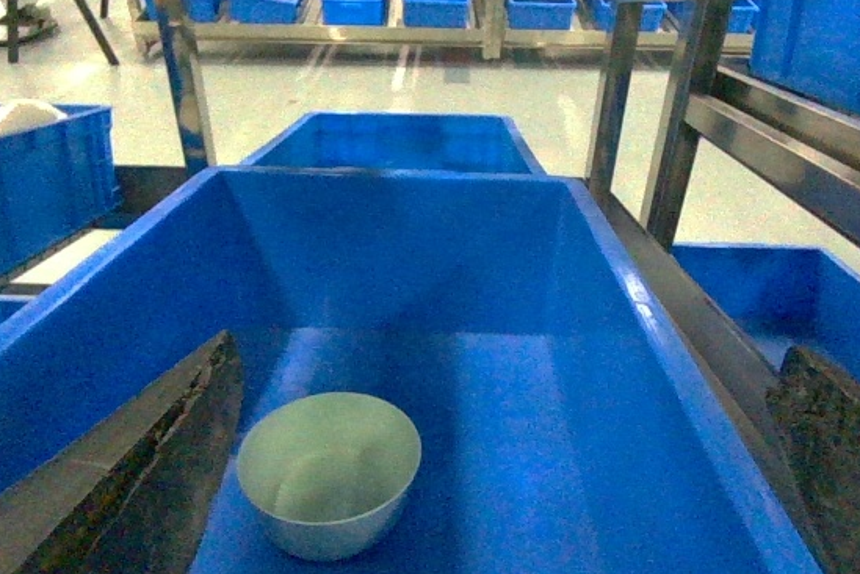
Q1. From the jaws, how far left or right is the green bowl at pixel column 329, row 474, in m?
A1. 0.104 m left or so.

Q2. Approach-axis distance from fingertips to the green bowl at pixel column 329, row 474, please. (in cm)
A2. It's 22.2 cm.

